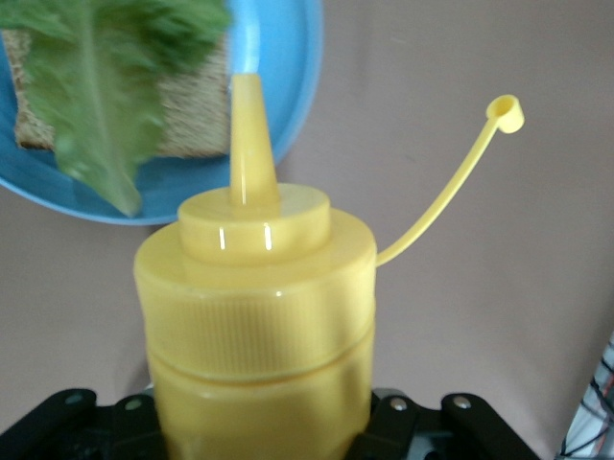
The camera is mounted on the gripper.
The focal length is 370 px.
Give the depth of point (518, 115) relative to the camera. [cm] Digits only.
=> 18.6
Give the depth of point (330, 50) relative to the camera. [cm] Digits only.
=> 22.5
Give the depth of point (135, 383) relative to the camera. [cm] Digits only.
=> 29.6
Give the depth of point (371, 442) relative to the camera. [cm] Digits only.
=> 9.0
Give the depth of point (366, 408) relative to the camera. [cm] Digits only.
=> 10.1
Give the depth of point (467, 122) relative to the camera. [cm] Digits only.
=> 26.6
